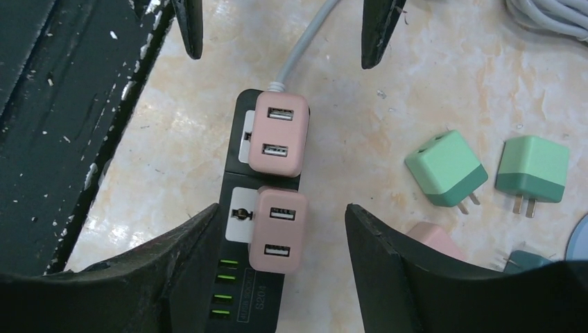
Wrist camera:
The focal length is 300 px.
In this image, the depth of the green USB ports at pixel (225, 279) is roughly 0.185 m.
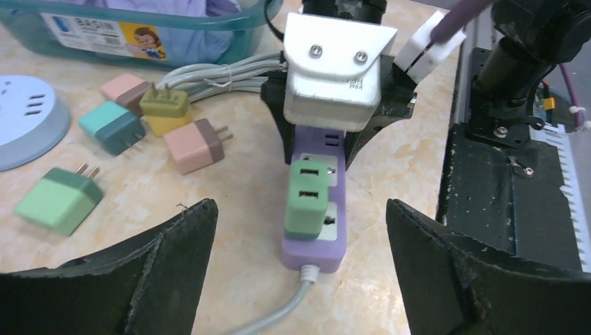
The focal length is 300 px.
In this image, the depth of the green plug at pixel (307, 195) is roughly 0.198 m.
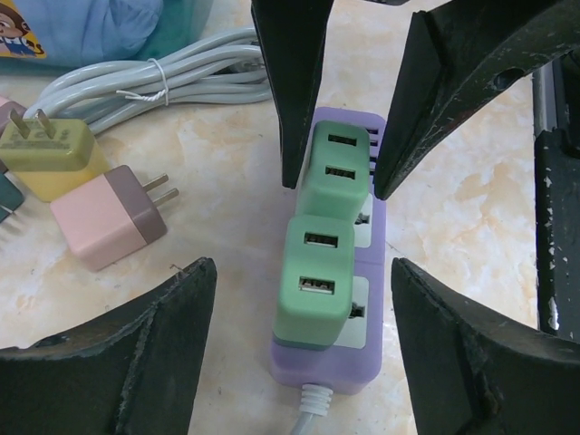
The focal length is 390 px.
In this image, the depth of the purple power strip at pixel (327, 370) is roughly 0.162 m.
